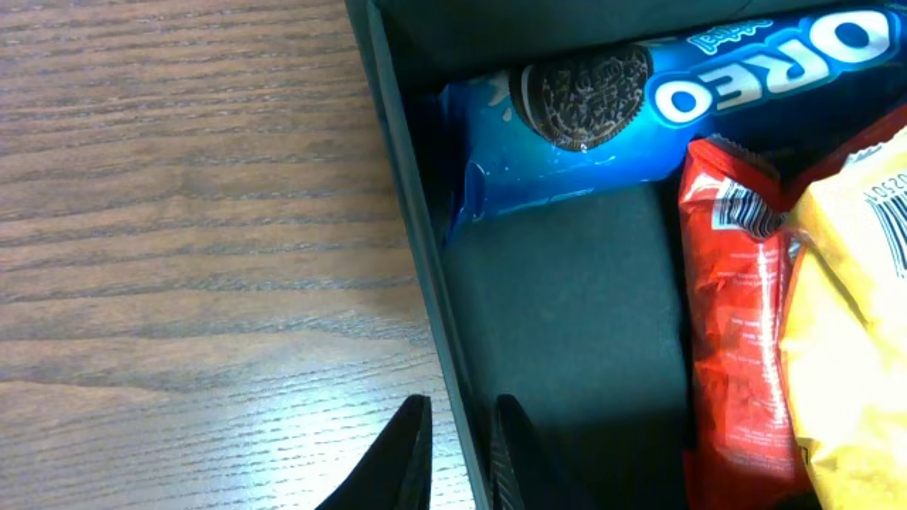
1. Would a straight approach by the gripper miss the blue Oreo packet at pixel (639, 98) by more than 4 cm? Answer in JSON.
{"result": true}
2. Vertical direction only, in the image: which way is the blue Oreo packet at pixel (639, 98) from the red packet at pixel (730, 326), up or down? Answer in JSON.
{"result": "up"}
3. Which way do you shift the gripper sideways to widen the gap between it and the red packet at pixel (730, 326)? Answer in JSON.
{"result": "left"}
